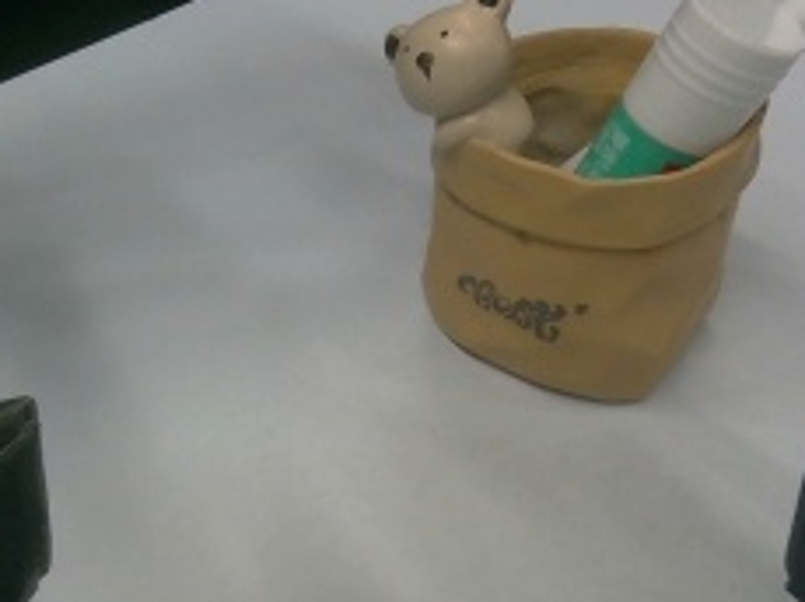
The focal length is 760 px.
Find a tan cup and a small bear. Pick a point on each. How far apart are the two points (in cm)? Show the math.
Tan cup: pixel (572, 260), depth: about 18.1 cm
Small bear: pixel (449, 54), depth: about 16.8 cm
Offset across the image: about 5.4 cm
Depth offset = 18.1 - 16.8 = 1.3 cm
Straight-line distance = sqrt(offset across the image^2 + depth offset^2) = sqrt(5.4^2 + 1.3^2) = 5.6 cm
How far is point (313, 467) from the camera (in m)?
0.22
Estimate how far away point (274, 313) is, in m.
0.27
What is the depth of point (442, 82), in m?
0.17
